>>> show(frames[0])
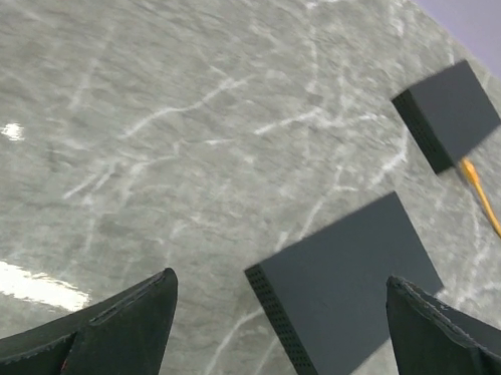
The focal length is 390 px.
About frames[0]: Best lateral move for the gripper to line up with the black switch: right.
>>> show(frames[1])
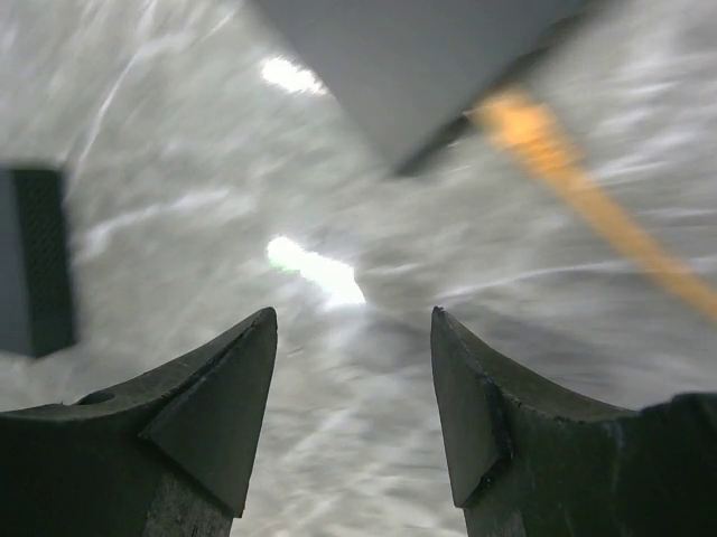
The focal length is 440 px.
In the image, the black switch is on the left.
